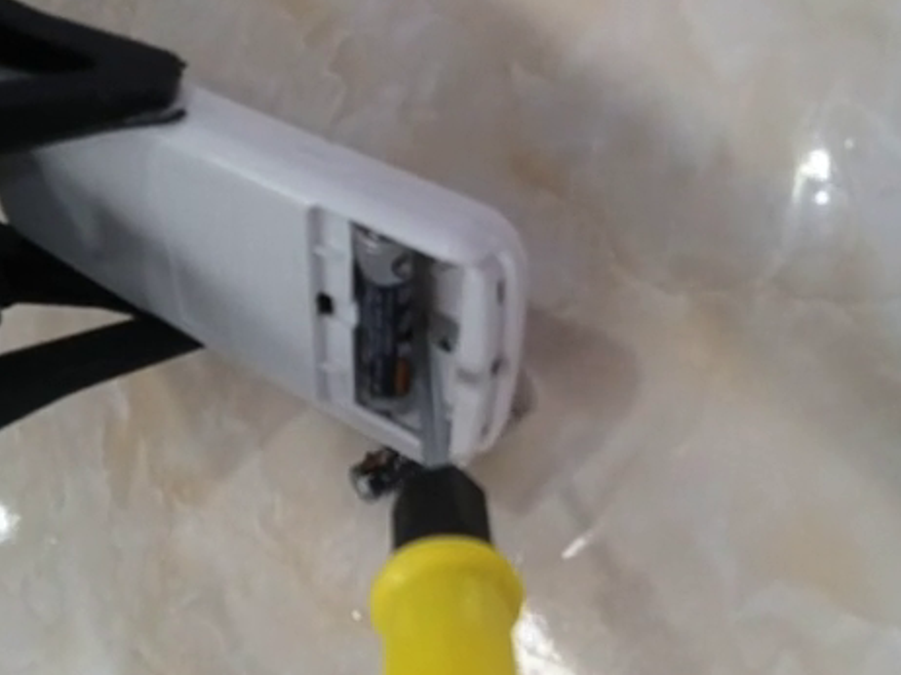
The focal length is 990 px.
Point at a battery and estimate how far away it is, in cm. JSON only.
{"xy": [385, 264], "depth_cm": 16.2}
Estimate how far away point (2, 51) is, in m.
0.180
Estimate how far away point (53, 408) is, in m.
0.295
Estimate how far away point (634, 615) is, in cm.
18.8
